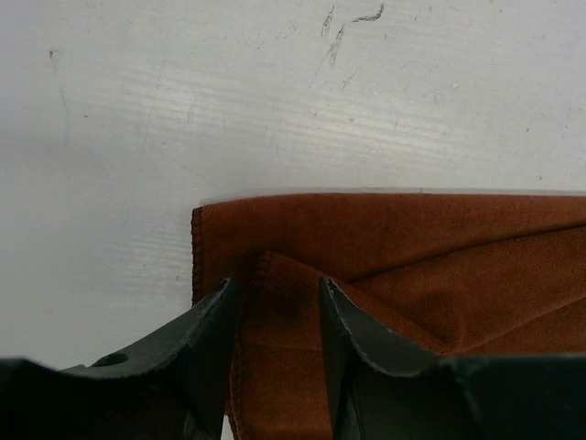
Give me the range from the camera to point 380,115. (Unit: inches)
I'd say 6.9 in.
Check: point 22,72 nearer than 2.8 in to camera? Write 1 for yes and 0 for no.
0
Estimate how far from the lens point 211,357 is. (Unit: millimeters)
Roughly 93 mm.
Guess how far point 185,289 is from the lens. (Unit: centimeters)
Roughly 18.1 cm.
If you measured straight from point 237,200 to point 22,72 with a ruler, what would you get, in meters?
That's roughly 0.107 m.
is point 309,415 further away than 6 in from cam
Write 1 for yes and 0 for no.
1
